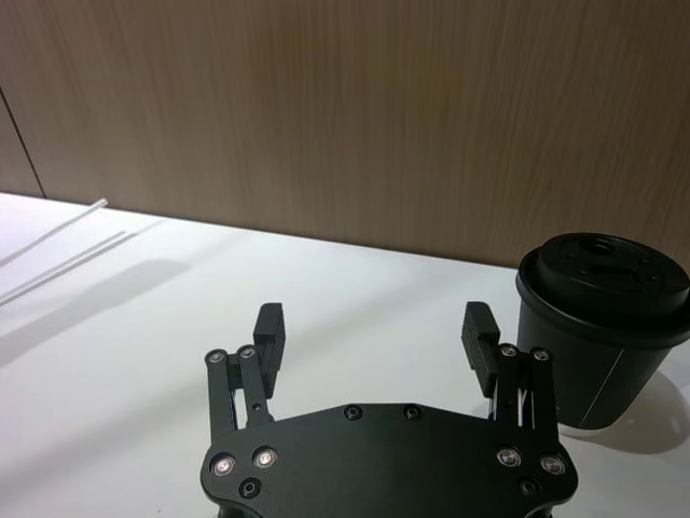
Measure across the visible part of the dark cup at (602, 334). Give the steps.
Actual span: about 11.2 cm
Edges: (602, 234), (602, 427)
Apparent span = 427 - 234 = 193 px
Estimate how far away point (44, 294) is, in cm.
40.2
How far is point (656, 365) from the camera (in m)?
0.213
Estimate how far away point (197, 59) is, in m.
0.415
